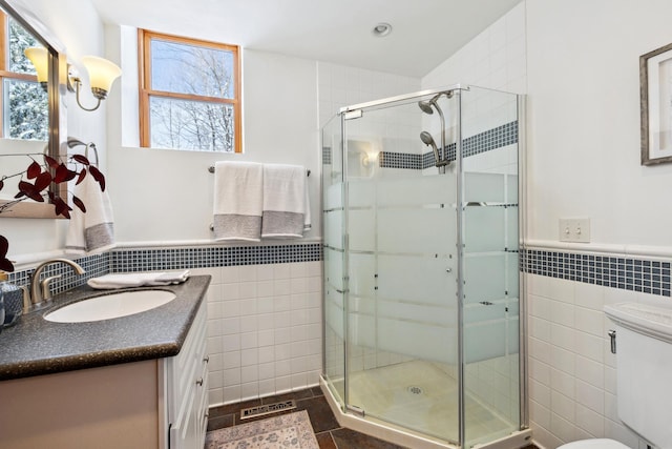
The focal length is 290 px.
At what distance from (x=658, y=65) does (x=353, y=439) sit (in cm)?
212

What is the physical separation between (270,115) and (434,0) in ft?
3.85

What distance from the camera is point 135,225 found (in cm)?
177

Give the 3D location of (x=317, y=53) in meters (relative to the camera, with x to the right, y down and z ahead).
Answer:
(-0.13, -1.20, 2.05)

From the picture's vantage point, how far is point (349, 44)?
1.97 metres

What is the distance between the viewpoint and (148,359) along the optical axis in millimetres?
707

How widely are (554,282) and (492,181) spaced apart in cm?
59

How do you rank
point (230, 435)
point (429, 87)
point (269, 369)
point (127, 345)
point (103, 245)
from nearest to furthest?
point (127, 345) → point (103, 245) → point (230, 435) → point (269, 369) → point (429, 87)

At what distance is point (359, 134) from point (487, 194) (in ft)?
2.71

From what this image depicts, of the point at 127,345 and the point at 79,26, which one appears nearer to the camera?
the point at 127,345

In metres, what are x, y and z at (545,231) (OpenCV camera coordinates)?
(1.08, 0.04, 1.50)

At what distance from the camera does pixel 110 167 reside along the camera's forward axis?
1.73 m

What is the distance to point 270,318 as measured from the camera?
2010 mm

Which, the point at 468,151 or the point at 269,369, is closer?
the point at 468,151

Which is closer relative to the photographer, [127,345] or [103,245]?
[127,345]

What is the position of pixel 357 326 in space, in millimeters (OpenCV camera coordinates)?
(133, 631, 1813)

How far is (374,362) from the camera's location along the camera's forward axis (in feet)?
5.92

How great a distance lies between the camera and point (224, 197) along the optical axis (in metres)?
1.82

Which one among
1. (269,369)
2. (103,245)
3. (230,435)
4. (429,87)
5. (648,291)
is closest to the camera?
(648,291)

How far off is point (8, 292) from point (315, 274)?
151 centimetres

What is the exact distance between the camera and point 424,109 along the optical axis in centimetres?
166

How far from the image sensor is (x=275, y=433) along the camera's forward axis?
1.63 meters

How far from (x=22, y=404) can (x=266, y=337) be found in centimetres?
141
